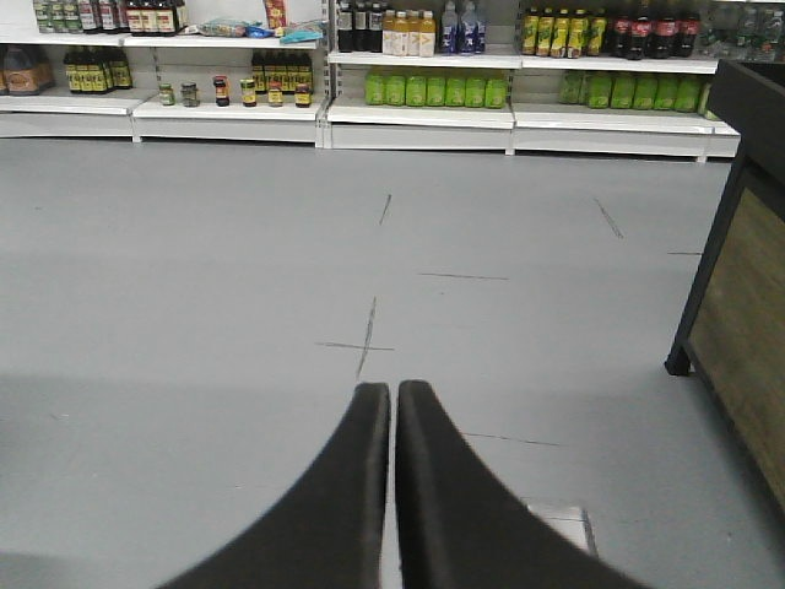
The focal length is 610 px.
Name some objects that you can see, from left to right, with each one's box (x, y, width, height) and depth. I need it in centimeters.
- white store shelf: [0, 87, 155, 30]; 308.0 cm
- white store shelf: [124, 34, 195, 16]; 284.9 cm
- white store shelf: [132, 97, 188, 26]; 301.8 cm
- small glass jar: [159, 83, 16, 24]; 303.6 cm
- small glass jar: [182, 82, 18, 26]; 298.7 cm
- small glass jar: [213, 76, 18, 31]; 298.2 cm
- small glass jar: [240, 79, 16, 28]; 299.1 cm
- small glass jar: [267, 80, 16, 27]; 302.6 cm
- small glass jar: [294, 83, 18, 25]; 302.2 cm
- white store shelf: [327, 94, 187, 36]; 303.0 cm
- white store shelf: [329, 45, 192, 24]; 287.5 cm
- orange juice bottle: [392, 11, 18, 45]; 279.1 cm
- orange juice bottle: [407, 10, 14, 46]; 276.5 cm
- orange juice bottle: [418, 11, 19, 45]; 276.8 cm
- white store shelf: [513, 103, 214, 32]; 297.6 cm
- white store shelf: [520, 56, 198, 19]; 277.7 cm
- green bottle: [610, 72, 25, 37]; 299.5 cm
- dark soda bottle: [624, 0, 29, 60]; 274.8 cm
- dark soda bottle: [672, 12, 28, 46]; 280.1 cm

